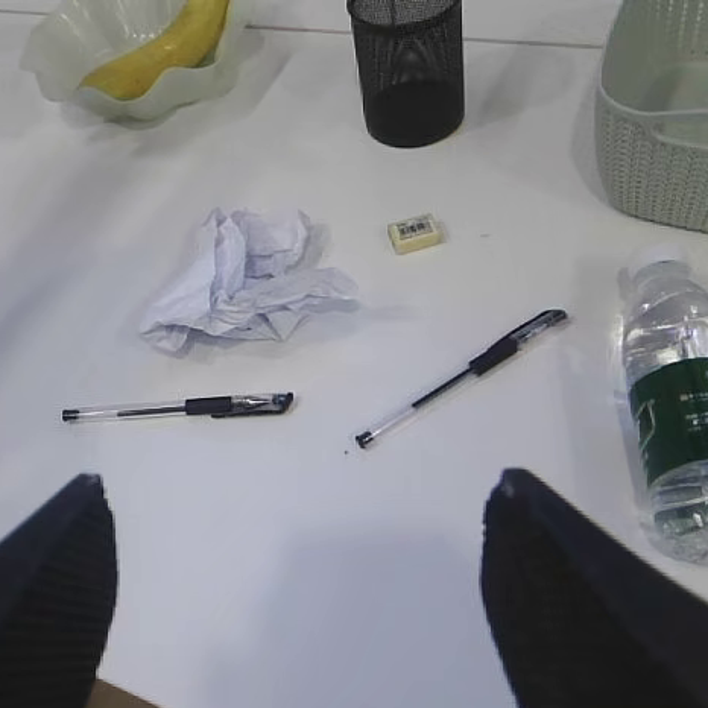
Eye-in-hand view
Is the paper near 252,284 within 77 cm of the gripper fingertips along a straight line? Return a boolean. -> True
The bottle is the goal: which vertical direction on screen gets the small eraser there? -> Down.
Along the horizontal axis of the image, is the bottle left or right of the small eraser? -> Right.
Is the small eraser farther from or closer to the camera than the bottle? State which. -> Farther.
